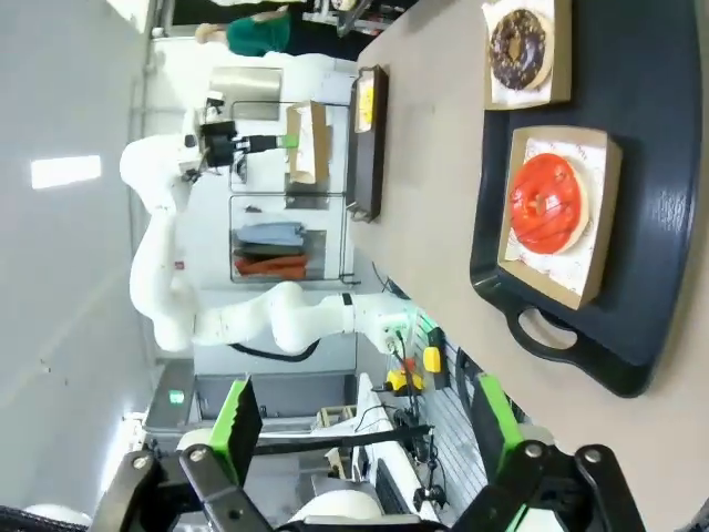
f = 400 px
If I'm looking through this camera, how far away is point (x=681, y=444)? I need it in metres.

0.210

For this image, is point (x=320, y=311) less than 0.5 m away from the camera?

no

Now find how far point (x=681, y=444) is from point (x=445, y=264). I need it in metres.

0.441

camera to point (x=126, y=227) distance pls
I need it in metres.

3.743

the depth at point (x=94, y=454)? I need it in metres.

2.495

